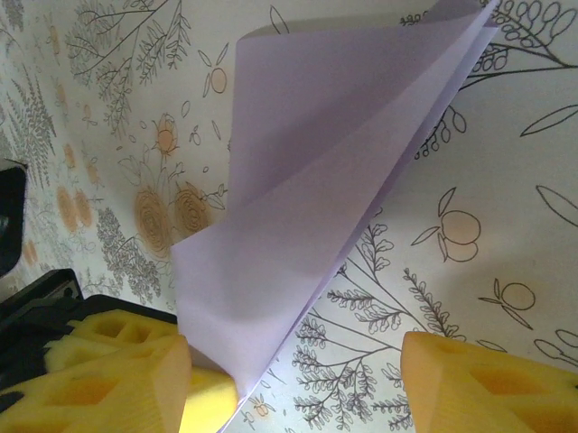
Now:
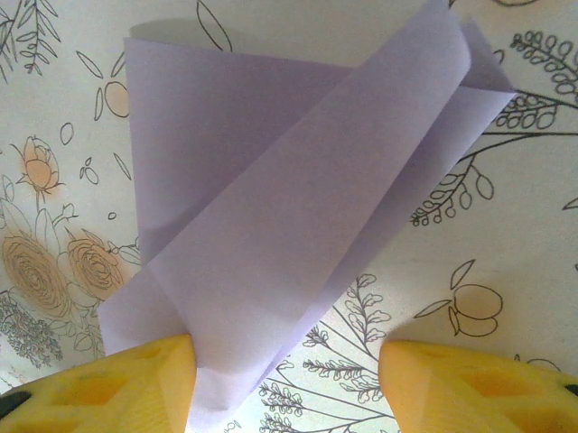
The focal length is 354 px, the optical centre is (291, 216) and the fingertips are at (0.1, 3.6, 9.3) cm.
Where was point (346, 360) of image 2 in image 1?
[360, 289]
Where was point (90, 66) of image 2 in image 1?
[205, 59]
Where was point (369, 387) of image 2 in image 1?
[378, 317]
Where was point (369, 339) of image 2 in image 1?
[378, 268]
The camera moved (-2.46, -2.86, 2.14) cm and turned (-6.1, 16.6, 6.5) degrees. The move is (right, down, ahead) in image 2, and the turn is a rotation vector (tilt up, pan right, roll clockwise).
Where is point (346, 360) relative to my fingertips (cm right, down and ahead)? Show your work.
Same point in image 1: (360, 289)
Lens distortion: small
Without the rotation = (360, 289) rotated by (6.1, -16.6, -6.5) degrees = (262, 247)
Shift in y = 247 - 360 = -113 px
Pixels from centre = 247 - 216 = 31 px
Depth = (focal length * move down - pixels from centre * move ahead) / shift = (354 * (-2.86) - 31 * 2.14) / (-113) = (-1012.44 - 66.34) / (-113) = -1078.78 / (-113) = 9.5 cm
Right of the camera = (x - centre x) * depth / focal length = (346 - 291) * 9.5 / 354 = 1.5 cm
Down from the camera = (y - centre y) * depth / focal length = (360 - 216) * 9.5 / 354 = 3.9 cm
Offset = (right, down, depth) - fingertips = (1.5, 3.9, 9.5) - (0.1, 3.6, 9.3) = (1.4, 0.3, 0.2) cm
Between the fingers? yes
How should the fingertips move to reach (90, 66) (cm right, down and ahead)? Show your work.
Same point in image 1: (205, 59)
Lens distortion: small
Without the rotation = (205, 59) rotated by (6.1, -16.6, -6.5) degrees = (51, 5)
Shift in y = 5 - 66 = -61 px
Pixels from centre = 5 - 216 = -211 px
Depth = (focal length * move down - pixels from centre * move ahead) / shift = (354 * (-2.86) - (-211) * 2.14) / (-61) = (-1012.44 - (-451.54)) / (-61) = -560.9 / (-61) = 9.2 cm
Right of the camera = (x - centre x) * depth / focal length = (90 - 291) * 9.2 / 354 = -5.2 cm
Down from the camera = (y - centre y) * depth / focal length = (66 - 216) * 9.2 / 354 = -3.9 cm
Offset = (right, down, depth) - fingertips = (-5.2, -3.9, 9.2) - (0.1, 3.6, 9.3) = (-5.3, -7.5, -0.1) cm
Between the fingers? no
